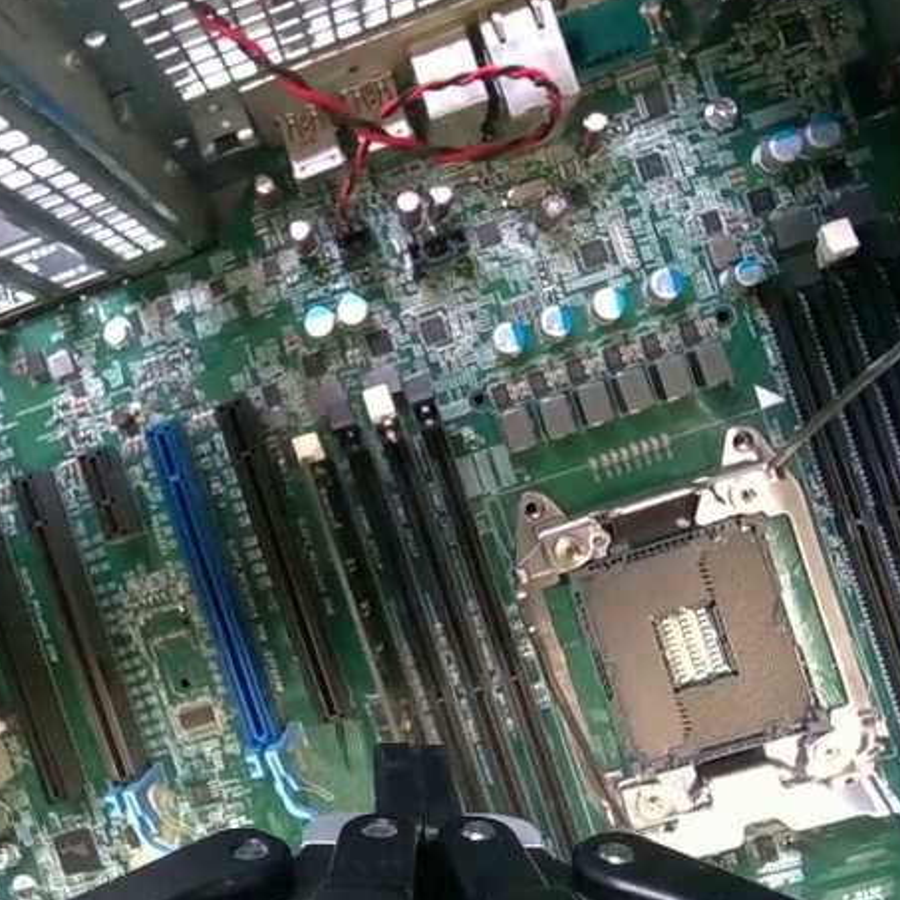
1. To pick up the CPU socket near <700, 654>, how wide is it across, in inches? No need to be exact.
Best guess: 3 inches.
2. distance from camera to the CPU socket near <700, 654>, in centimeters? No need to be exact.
Roughly 21 centimeters.
